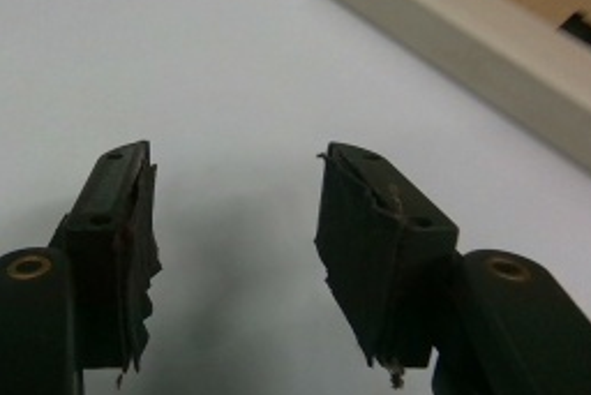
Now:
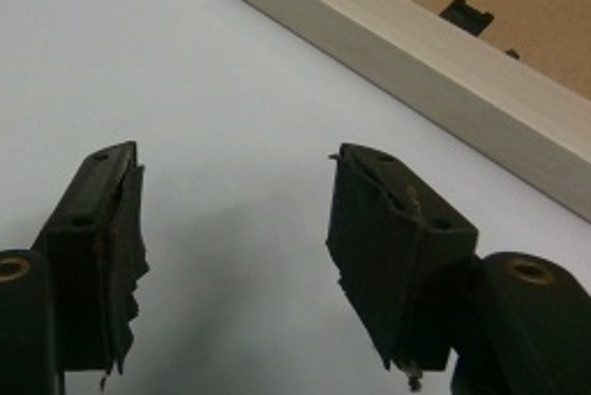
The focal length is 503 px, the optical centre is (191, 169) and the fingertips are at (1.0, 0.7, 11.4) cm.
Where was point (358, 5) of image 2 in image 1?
[466, 14]
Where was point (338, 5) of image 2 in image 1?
[445, 13]
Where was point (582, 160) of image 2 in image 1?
out of view
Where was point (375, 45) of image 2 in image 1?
[486, 58]
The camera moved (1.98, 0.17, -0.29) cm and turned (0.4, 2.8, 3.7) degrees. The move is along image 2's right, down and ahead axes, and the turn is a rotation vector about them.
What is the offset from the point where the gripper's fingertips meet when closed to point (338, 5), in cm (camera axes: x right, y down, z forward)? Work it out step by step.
Same point in image 1: (445, 13)
Lens distortion: small
Without the rotation = (445, 13) rotated by (-0.4, -2.8, -3.7) degrees = (404, 5)
Disparity in x = 404 - 338 = 66 px
Pixels from centre = 404 - 191 = 213 px
Depth = (focal length · move right - pixels from centre · move ahead) / disparity = (503 · 1.98 - 213 · (-0.29)) / 66 = (995.94 - (-61.77)) / 66 = 1057.71 / 66 = 16.0 cm
Right of the camera = (x - centre x) · depth / focal length = (338 - 191) · 16.0 / 503 = 4.7 cm
Down from the camera = (y - centre y) · depth / focal length = (5 - 169) · 16.0 / 503 = -5.2 cm
Offset = (right, down, depth) - fingertips = (4.7, -5.2, 16.0) - (1.0, 0.7, 11.4) = (3.7, -5.9, 4.6) cm
Between the fingers? no
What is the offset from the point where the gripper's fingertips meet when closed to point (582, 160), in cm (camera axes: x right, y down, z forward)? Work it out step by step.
Same point in image 1: out of view, so can't triangulate
Depth ≈ 14.3 cm
Right of the camera ≈ 11.3 cm
Down from the camera ≈ -0.2 cm
Offset = (right, down, depth) - fingertips = (11.3, -0.2, 14.3) - (1.0, 0.7, 11.4) = (10.3, -0.9, 2.9) cm
Between the fingers? no
